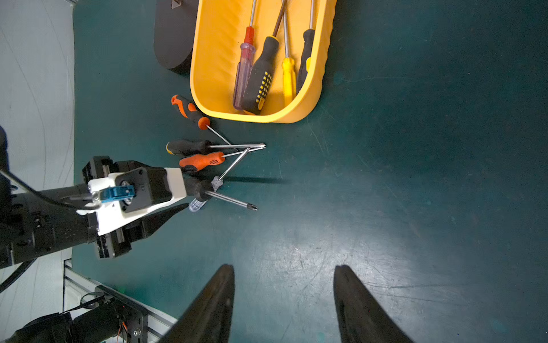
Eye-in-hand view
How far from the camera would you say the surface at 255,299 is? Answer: ~26.9cm
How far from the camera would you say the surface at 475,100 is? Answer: ~17.7cm
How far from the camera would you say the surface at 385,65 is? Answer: ~21.0cm
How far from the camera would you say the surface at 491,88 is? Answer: ~17.3cm
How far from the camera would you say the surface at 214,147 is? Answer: ~30.6cm
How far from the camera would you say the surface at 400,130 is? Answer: ~20.2cm
